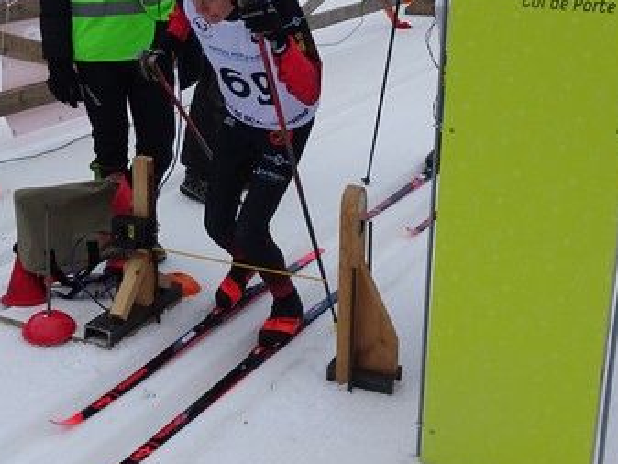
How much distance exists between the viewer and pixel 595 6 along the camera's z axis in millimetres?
2429

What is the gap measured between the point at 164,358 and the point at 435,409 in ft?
3.63

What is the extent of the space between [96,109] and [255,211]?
1.16m

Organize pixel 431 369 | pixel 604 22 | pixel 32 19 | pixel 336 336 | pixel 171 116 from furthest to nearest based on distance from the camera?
1. pixel 32 19
2. pixel 171 116
3. pixel 336 336
4. pixel 431 369
5. pixel 604 22

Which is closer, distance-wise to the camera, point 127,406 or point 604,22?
point 604,22

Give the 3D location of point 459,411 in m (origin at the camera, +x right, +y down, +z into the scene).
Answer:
(0.43, 0.52, 2.92)

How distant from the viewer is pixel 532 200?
8.74 feet

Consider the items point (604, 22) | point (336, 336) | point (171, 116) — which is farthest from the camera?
point (171, 116)

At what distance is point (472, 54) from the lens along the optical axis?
8.57 ft

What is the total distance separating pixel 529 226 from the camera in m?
2.69

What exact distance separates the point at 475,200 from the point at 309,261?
168cm

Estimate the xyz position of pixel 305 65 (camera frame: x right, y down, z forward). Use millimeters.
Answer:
(-13, -559, 3206)

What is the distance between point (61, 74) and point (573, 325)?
2560 millimetres

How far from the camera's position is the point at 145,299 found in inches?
153

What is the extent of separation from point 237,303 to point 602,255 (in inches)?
69.0

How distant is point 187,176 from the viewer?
538 centimetres

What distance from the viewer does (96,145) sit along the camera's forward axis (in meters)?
4.46

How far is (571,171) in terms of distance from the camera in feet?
8.50

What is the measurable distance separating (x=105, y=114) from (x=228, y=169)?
0.95m

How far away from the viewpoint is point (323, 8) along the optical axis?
1365cm

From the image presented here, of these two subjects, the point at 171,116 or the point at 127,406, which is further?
the point at 171,116

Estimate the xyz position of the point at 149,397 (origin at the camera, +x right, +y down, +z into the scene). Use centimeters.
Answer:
(-56, 58, 337)

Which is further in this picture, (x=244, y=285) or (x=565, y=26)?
(x=244, y=285)
